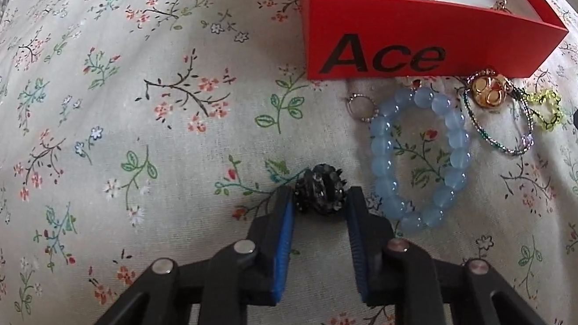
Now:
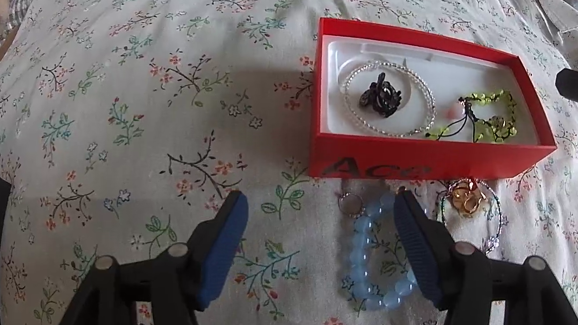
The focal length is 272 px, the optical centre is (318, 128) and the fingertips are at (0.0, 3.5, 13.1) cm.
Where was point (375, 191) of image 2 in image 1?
[387, 90]
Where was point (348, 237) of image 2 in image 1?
[365, 147]
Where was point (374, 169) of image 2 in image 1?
[382, 56]
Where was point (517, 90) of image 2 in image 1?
out of view
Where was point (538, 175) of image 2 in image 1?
[552, 81]
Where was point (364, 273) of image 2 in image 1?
[392, 187]
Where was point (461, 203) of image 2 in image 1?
[484, 98]
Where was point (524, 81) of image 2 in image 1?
out of view
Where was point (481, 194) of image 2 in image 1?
[503, 85]
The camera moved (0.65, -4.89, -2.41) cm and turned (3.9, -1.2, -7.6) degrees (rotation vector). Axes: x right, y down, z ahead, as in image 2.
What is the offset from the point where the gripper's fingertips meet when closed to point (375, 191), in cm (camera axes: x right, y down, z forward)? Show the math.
In image 1: (387, 90)
Lens distortion: small
With the camera's turn undone = (387, 90) rotated by (-3.9, 1.2, 7.6) degrees = (396, 118)
Parallax in y = 118 − 191 = -73 px
Pixels from centre = 118 − 128 = -10 px
Depth = (focal length × move down − pixels from centre × move ahead) ÷ parallax = (272 × (-4.89) − (-10) × (-2.41)) ÷ (-73) = (-1330.08 − 24.1) ÷ (-73) = -1354.18 ÷ (-73) = 18.6 cm
Right of the camera ≈ 4.0 cm
Down from the camera ≈ 4.4 cm
Offset = (right, down, depth) − fingertips = (4.0, 4.4, 18.6) − (0.0, 3.5, 13.1) = (4.0, 0.9, 5.5) cm
If I closed now, would that point be between the fingertips? no
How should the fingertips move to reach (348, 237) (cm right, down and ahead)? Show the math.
In image 1: (365, 147)
Lens distortion: too large to triangulate
Depth ≈ 16.3 cm
Right of the camera ≈ 1.9 cm
Down from the camera ≈ 7.0 cm
Offset = (right, down, depth) − fingertips = (1.9, 7.0, 16.3) − (0.0, 3.5, 13.1) = (1.9, 3.5, 3.2) cm
If I closed now, would that point be between the fingertips? no
